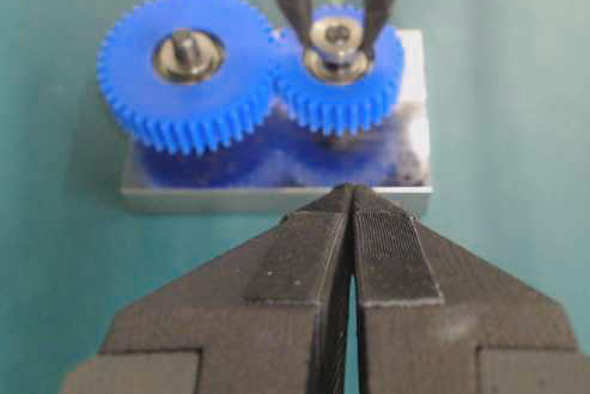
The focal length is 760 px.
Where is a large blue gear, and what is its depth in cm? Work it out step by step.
Position in the image: (174, 117)
Edge pixels: (98, 69), (270, 73)
Size in pixels = √((270 − 98)² + (73 − 69)²) = 172 px
True size ≈ 7.8 cm
Depth = focal length × true size ÷ size in pixels = 760 × 7.8 ÷ 172 = 34.5 cm
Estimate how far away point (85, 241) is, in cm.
37.3
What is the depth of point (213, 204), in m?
0.38
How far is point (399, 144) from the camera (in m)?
0.38
